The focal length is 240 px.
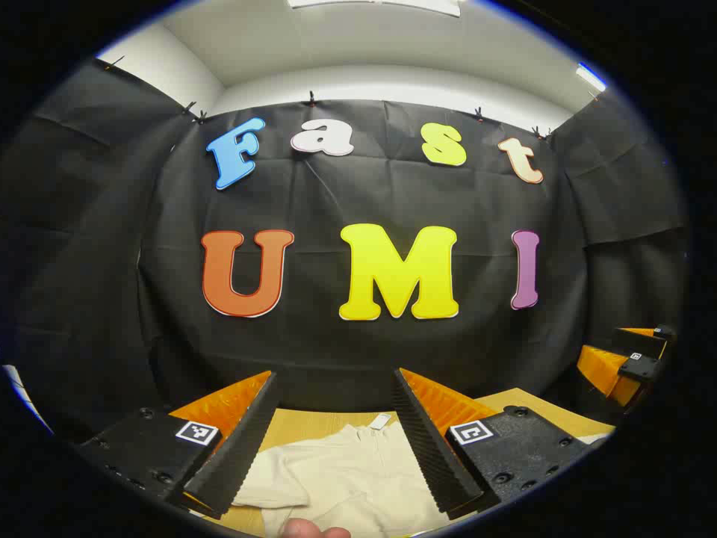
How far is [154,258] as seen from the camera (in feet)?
1.890

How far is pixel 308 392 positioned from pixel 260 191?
730mm

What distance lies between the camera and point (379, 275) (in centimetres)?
65.8

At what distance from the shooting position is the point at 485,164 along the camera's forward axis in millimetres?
745

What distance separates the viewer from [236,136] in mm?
719

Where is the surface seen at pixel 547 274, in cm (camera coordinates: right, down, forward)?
(70.3, 1.8, 68.0)

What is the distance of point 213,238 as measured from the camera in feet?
2.147

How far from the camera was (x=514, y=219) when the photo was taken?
705mm

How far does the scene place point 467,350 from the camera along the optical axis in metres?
0.640

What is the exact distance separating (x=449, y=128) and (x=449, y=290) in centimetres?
72.1

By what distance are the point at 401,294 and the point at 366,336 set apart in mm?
167

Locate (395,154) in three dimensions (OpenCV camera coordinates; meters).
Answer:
(0.133, -0.446, 0.728)

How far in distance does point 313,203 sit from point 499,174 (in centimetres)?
70.8

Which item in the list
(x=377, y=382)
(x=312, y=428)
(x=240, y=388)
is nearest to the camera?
(x=240, y=388)

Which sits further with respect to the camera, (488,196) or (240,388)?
(488,196)

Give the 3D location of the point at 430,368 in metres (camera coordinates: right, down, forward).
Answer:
(0.221, 0.334, 0.638)

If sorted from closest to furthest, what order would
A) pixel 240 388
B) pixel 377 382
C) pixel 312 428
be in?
pixel 240 388, pixel 312 428, pixel 377 382

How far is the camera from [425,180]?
71.7 centimetres

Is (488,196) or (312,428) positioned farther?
(488,196)

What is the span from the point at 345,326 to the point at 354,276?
0.523ft

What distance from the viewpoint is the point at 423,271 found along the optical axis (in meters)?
0.666

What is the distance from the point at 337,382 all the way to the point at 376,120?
1039mm
